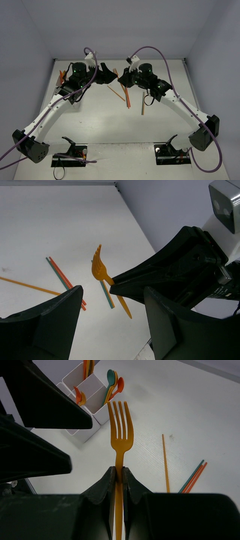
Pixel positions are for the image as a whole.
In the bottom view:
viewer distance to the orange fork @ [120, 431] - 14 centimetres
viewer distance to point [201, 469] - 39 centimetres
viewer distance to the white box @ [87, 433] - 50 centimetres
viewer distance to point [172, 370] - 53 centimetres
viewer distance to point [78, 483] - 48 centimetres
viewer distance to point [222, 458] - 38 centimetres
